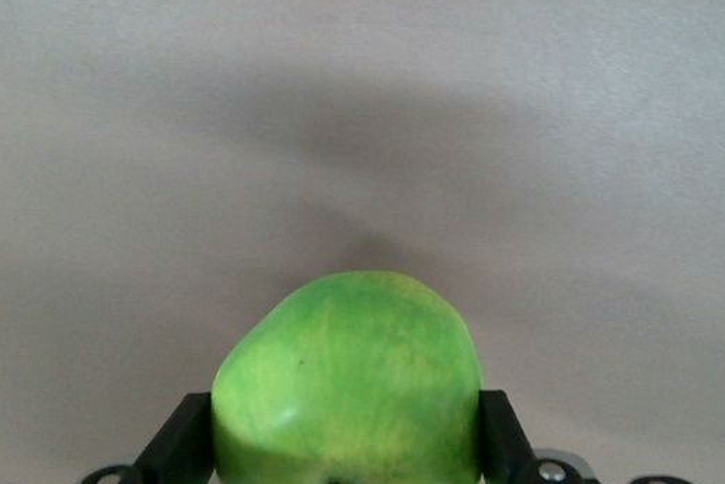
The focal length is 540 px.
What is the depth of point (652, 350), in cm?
25.8
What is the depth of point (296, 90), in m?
0.27
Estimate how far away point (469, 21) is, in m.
0.25
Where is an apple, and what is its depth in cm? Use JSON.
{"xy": [345, 399], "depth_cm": 12.1}
